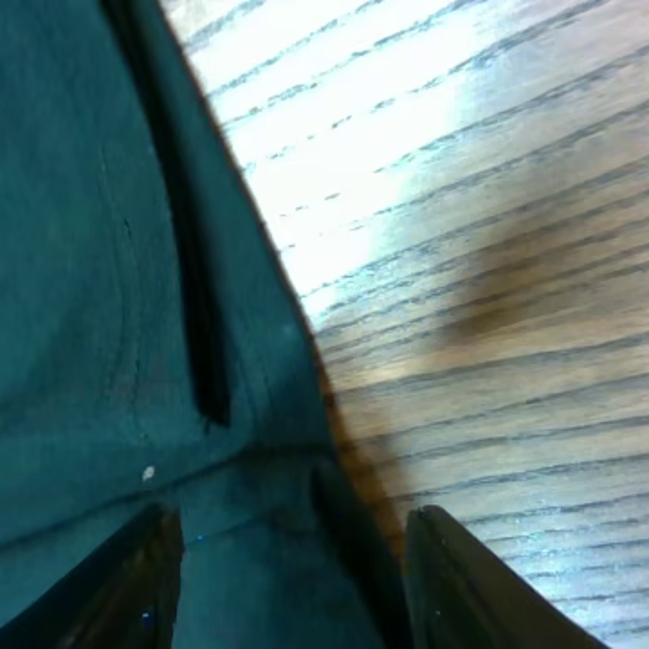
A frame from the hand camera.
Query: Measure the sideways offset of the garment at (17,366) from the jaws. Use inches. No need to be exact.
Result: left: 3
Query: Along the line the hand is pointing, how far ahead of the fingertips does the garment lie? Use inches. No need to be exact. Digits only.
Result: 2
